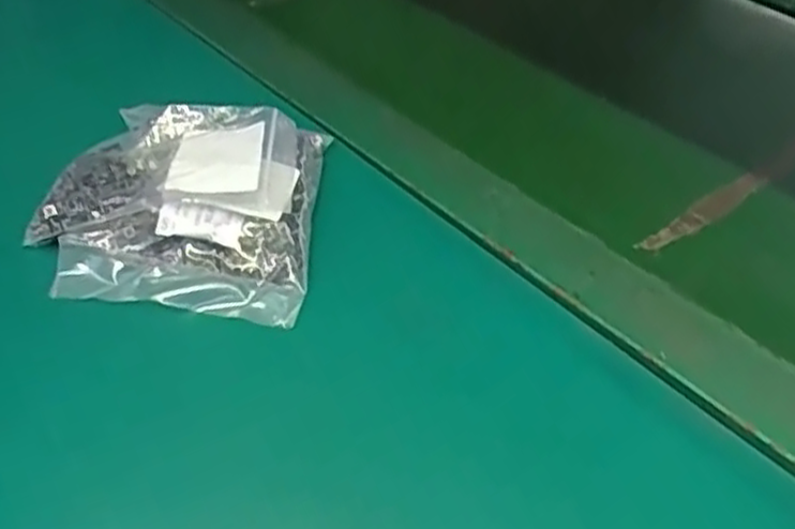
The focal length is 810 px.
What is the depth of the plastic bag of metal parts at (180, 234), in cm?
45.9
